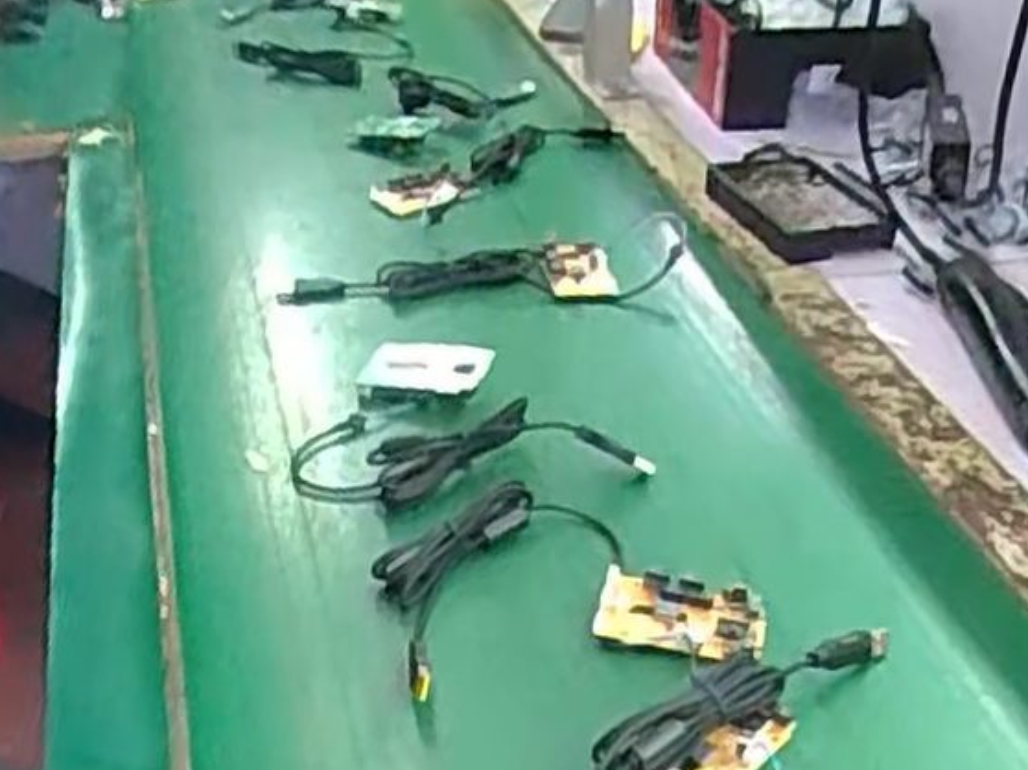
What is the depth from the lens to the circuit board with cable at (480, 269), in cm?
92.9
